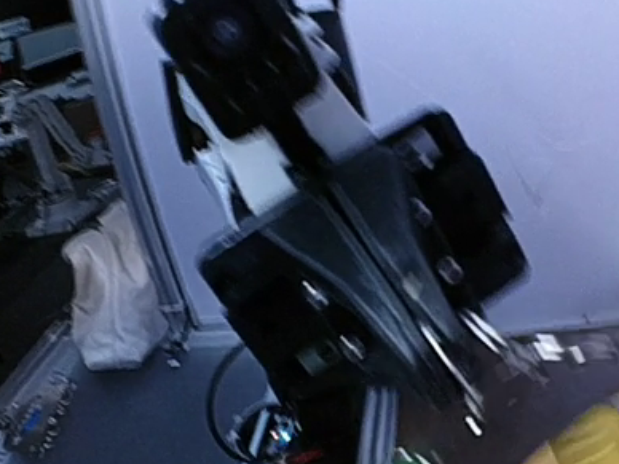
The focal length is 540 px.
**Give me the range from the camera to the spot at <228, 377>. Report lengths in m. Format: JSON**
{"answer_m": 0.660}

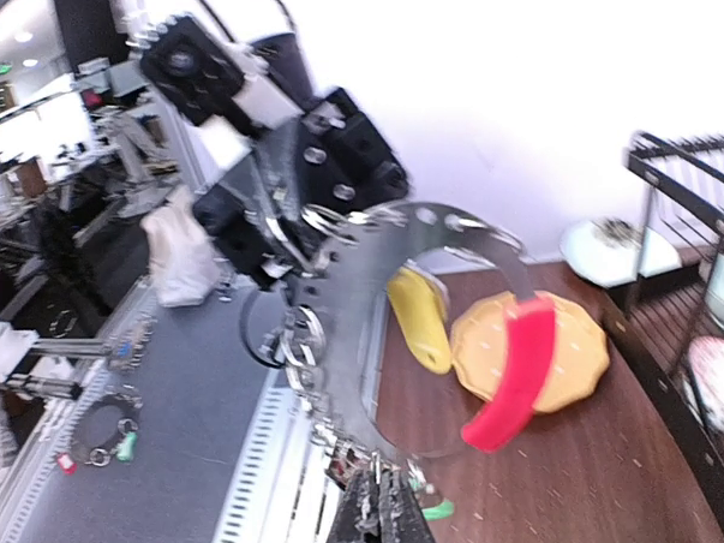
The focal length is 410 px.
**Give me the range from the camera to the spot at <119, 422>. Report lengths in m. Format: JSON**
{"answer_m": 0.513}

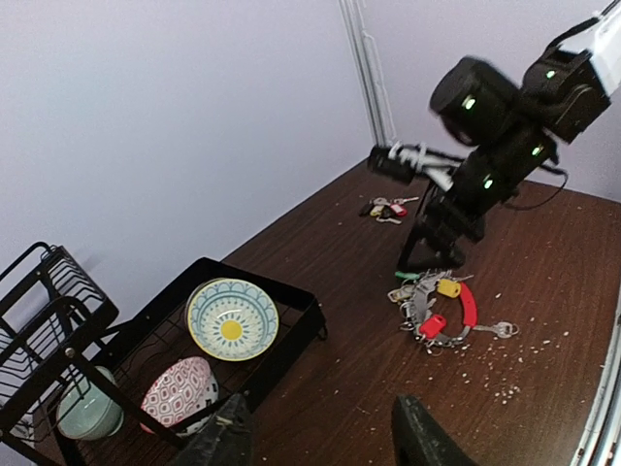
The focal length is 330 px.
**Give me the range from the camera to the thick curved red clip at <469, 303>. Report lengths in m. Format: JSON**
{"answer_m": 0.423}

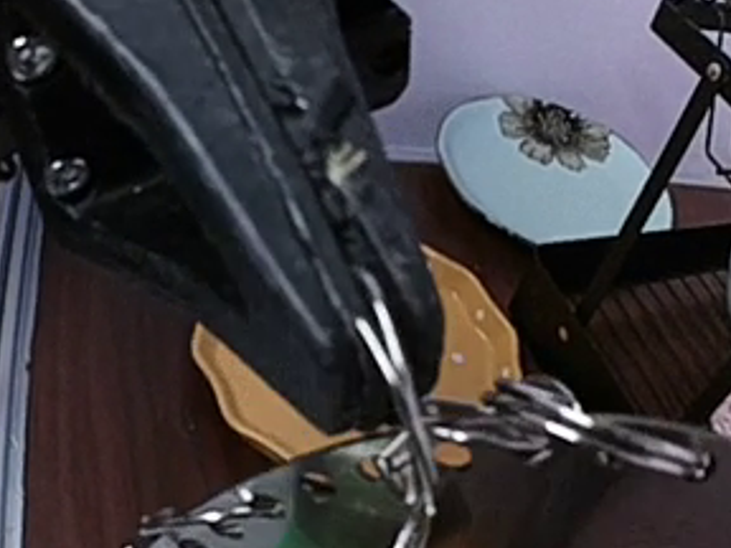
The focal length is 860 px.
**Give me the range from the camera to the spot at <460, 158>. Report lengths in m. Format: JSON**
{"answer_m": 0.665}

